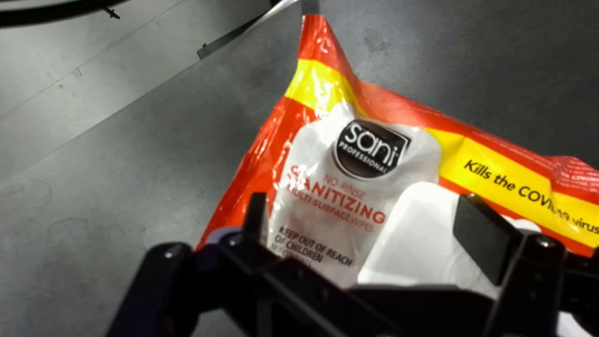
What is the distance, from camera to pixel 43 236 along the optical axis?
0.763 ft

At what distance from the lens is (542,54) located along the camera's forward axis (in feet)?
0.68

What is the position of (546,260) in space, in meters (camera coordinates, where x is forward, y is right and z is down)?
(0.106, 0.076, 0.028)

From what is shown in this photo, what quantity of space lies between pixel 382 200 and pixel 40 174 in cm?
22.7

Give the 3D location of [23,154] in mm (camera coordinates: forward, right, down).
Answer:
(1119, -900, -47)

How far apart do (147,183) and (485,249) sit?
0.649 ft

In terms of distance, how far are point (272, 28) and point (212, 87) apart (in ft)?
0.18

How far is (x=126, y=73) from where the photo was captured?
1090 mm

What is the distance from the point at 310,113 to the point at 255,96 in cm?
6.6

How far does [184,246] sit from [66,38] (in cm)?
130.4

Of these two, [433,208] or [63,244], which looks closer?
[433,208]

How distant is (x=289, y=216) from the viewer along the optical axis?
0.17 meters

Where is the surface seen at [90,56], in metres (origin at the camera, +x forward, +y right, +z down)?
(1.099, -0.672, -0.360)

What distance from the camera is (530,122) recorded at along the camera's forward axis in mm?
206

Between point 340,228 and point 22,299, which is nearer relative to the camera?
point 340,228

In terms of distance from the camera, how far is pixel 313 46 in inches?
6.85

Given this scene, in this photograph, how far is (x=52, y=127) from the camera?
1.11m

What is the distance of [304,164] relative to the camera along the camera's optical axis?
165 millimetres

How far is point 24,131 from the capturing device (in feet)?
3.67

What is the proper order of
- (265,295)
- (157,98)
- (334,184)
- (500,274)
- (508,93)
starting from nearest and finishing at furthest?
(265,295), (500,274), (334,184), (508,93), (157,98)

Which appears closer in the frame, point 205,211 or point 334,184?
point 334,184

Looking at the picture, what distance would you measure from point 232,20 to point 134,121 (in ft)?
3.09

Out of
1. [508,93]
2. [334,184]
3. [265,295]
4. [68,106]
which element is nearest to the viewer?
[265,295]
